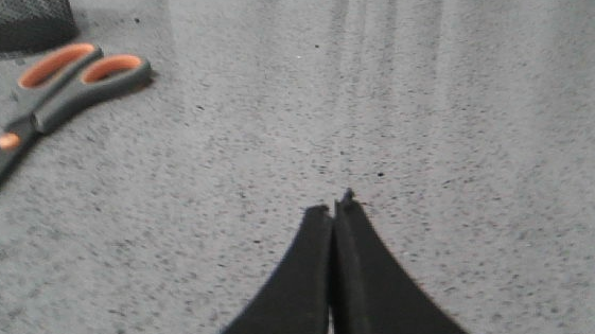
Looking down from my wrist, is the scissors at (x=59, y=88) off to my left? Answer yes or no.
Yes.
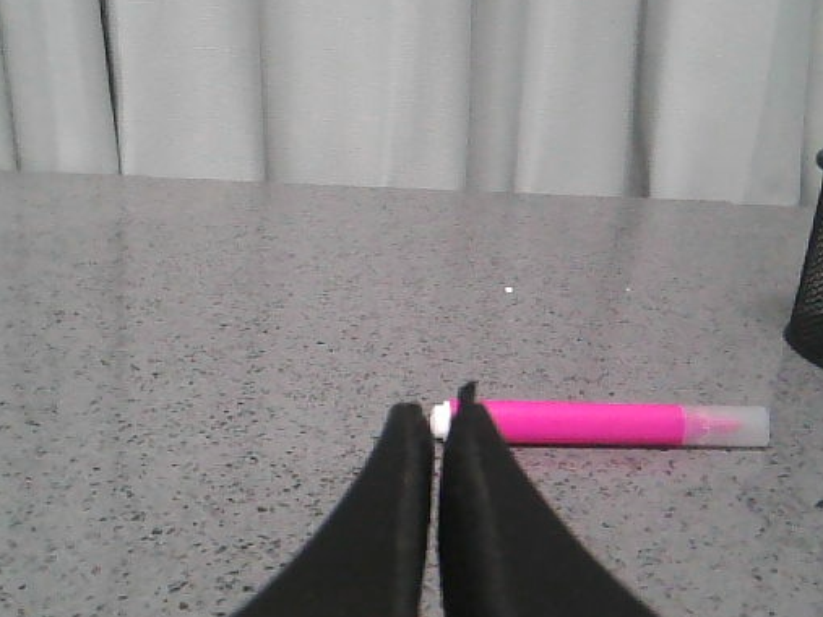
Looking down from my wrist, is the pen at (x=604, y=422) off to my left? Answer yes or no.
No.
